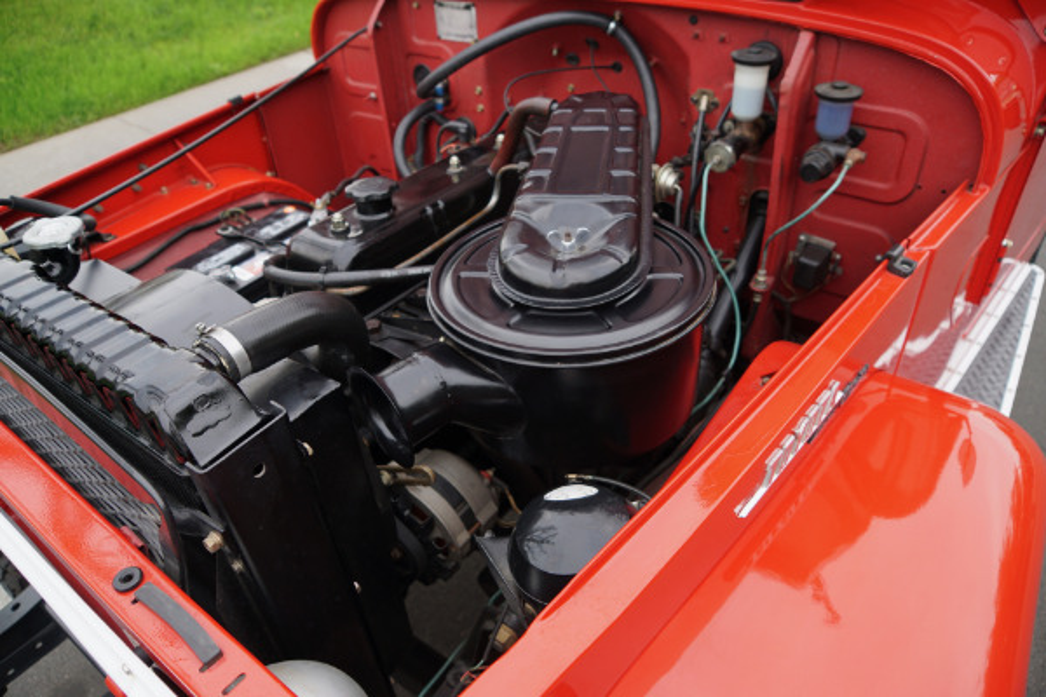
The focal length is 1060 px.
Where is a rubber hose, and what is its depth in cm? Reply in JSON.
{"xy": [548, 25], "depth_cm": 149.8}
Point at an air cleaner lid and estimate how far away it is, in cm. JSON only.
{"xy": [569, 326], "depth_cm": 105.0}
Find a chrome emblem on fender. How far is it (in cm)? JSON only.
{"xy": [799, 438], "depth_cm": 97.1}
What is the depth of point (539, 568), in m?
0.929
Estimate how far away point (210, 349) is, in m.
0.940
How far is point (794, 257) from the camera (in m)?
1.463
